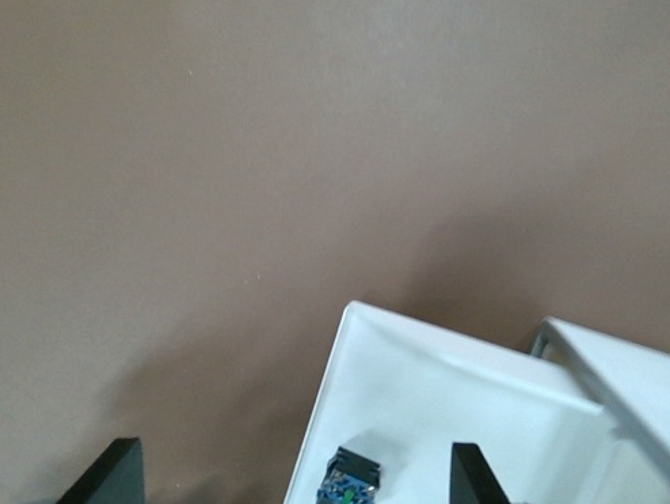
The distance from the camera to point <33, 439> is 485 millimetres.
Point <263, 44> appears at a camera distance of 393 millimetres.
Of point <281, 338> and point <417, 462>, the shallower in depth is point <417, 462>.
